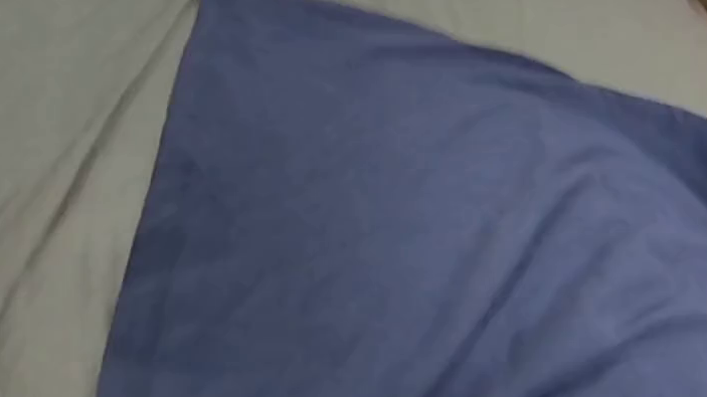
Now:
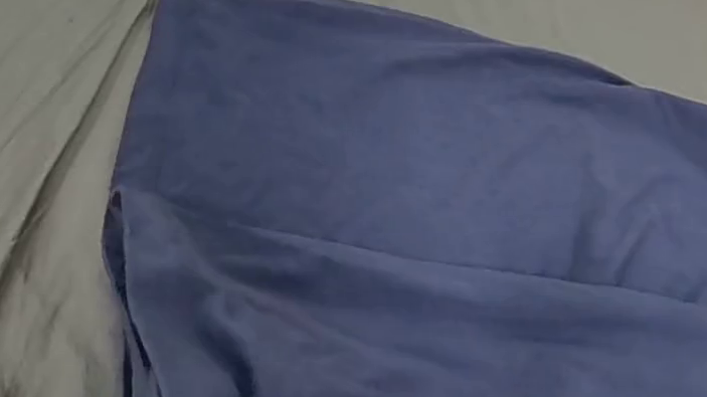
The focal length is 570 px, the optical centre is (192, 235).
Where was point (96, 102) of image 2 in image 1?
[156, 53]
